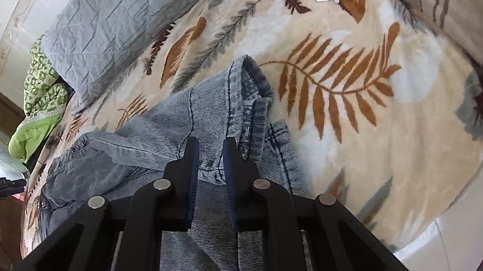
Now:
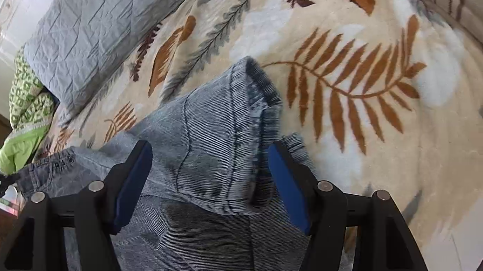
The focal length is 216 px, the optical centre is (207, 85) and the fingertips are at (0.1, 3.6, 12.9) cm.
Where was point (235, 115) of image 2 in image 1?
[230, 101]
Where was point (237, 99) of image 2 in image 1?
[233, 88]
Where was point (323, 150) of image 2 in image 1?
[304, 136]
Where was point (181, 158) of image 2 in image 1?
[184, 136]
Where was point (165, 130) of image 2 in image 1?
[173, 113]
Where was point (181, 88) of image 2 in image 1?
[190, 81]
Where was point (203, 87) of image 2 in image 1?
[207, 79]
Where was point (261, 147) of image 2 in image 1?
[252, 130]
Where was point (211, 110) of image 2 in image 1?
[211, 97]
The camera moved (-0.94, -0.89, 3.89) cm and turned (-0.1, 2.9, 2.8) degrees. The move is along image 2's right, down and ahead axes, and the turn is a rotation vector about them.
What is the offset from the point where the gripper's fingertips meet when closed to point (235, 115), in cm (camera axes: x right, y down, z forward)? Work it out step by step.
Same point in image 1: (230, 101)
Lens distortion: small
Corrected for the turn = (230, 101) rotated by (0.1, -2.9, -2.8) degrees = (220, 100)
Disparity in x = 220 − 235 = -15 px
Pixels from centre = 220 − 207 = 13 px
Depth = (focal length × move right − pixels from centre × move ahead) / disparity = (216 × (-0.94) − 13 × 3.89) / (-15) = (-203.04 − 50.57) / (-15) = -253.61 / (-15) = 16.9 cm
Right of the camera = (x − centre x) × depth / focal length = (235 − 207) × 16.9 / 216 = 2.2 cm
Down from the camera = (y − centre y) × depth / focal length = (115 − 85) × 16.9 / 216 = 2.3 cm
From the fingertips = (right, down, depth) − fingertips = (2.2, 2.3, 16.9) − (0.1, 3.6, 12.9) = (2.1, -1.3, 4.0) cm
Between the fingers? no
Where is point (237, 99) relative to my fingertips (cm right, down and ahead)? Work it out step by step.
Same point in image 1: (233, 88)
Lens distortion: small
Corrected for the turn = (233, 88) rotated by (0.1, -2.9, -2.8) degrees = (222, 87)
Disparity in x = 222 − 237 = -15 px
Pixels from centre = 222 − 207 = 15 px
Depth = (focal length × move right − pixels from centre × move ahead) / disparity = (216 × (-0.94) − 15 × 3.89) / (-15) = (-203.04 − 58.35) / (-15) = -261.39 / (-15) = 17.4 cm
Right of the camera = (x − centre x) × depth / focal length = (237 − 207) × 17.4 / 216 = 2.4 cm
Down from the camera = (y − centre y) × depth / focal length = (99 − 85) × 17.4 / 216 = 1.1 cm
From the fingertips = (right, down, depth) − fingertips = (2.4, 1.1, 17.4) − (0.1, 3.6, 12.9) = (2.3, -2.5, 4.5) cm
Between the fingers? no
